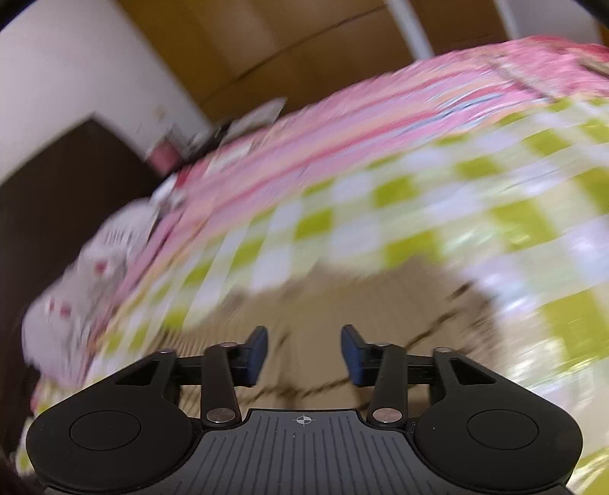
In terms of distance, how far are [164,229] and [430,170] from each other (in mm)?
739

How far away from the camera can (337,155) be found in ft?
1.640

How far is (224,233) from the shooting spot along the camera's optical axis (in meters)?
0.532

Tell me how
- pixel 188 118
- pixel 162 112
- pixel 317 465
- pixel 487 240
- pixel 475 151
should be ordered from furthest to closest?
pixel 188 118 → pixel 162 112 → pixel 475 151 → pixel 487 240 → pixel 317 465

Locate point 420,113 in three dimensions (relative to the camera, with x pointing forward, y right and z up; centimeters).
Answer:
(46.7, 22.6, 29.2)

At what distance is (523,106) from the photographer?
0.306 meters

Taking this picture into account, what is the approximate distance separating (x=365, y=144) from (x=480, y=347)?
41.8 cm

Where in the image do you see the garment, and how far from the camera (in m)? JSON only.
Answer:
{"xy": [342, 300], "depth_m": 0.208}

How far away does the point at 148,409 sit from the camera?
53 mm

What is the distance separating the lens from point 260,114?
4.218 feet

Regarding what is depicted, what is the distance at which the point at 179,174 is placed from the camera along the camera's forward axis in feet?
4.000

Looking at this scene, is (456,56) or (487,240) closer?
(487,240)

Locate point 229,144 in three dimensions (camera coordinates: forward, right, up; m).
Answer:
(1.188, -0.342, 0.539)

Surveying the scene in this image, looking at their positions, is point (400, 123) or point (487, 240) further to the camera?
point (400, 123)

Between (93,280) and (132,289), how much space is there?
115 millimetres

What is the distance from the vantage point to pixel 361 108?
643 millimetres

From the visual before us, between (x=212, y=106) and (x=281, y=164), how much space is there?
1808 millimetres

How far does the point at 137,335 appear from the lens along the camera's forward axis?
430 millimetres
